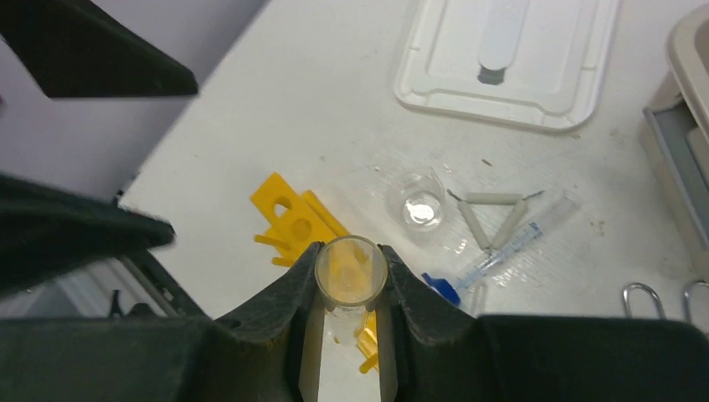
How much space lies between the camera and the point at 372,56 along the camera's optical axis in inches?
19.44

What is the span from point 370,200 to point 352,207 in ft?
0.08

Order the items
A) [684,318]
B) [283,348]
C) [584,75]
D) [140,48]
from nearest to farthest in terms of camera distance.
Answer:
[283,348]
[140,48]
[684,318]
[584,75]

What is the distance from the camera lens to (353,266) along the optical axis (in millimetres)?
118

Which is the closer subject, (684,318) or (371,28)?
(684,318)

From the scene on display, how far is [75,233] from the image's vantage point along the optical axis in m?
0.13

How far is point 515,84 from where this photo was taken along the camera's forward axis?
427 mm

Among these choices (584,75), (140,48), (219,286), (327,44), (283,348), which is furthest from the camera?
(327,44)

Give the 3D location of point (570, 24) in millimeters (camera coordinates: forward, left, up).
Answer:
(423, -241, 196)

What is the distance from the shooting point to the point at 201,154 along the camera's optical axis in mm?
542

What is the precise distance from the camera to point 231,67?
1.841 ft

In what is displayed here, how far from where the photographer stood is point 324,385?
42.0cm

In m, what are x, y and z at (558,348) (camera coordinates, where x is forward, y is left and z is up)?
(0.032, -0.017, -0.012)

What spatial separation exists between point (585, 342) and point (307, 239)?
340mm

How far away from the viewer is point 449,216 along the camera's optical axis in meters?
0.42

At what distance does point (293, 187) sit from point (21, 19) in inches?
13.21

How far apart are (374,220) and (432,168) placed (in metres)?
0.09

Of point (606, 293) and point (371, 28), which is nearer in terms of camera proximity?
point (606, 293)

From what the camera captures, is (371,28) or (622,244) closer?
(622,244)

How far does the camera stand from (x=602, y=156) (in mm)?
387

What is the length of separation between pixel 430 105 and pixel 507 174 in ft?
0.39

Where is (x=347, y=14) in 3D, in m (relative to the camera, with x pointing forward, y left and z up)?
(0.520, 0.009, 0.251)

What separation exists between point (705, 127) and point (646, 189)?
140 millimetres
